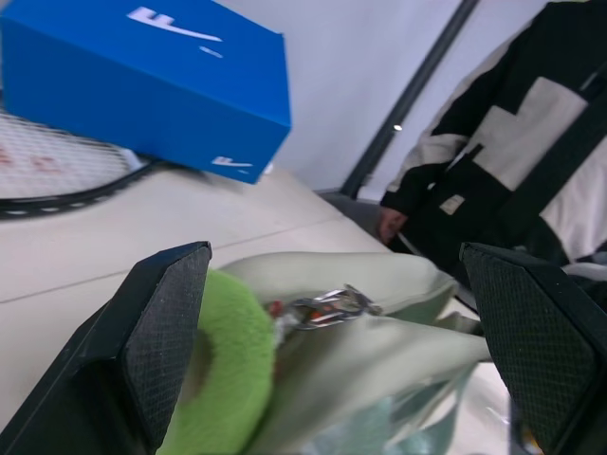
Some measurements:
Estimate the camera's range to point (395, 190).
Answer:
I'd say 89.1 centimetres.
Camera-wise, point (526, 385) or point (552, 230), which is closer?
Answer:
It looks like point (526, 385) is nearer.
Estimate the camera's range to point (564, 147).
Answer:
Roughly 68.8 centimetres.
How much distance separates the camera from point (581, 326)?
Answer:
Estimated at 6.1 centimetres.
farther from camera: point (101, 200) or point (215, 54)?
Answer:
The more distant is point (215, 54).
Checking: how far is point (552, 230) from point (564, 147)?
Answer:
It comes to 15.8 centimetres.
